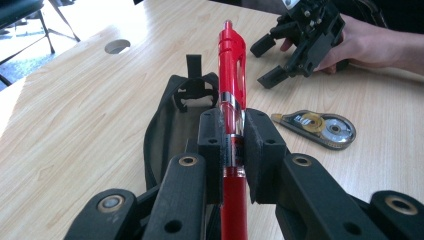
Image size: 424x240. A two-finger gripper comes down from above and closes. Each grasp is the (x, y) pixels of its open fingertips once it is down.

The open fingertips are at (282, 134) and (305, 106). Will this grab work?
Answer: Yes

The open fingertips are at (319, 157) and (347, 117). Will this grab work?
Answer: Yes

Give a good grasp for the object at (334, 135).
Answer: [[302, 143], [318, 111]]

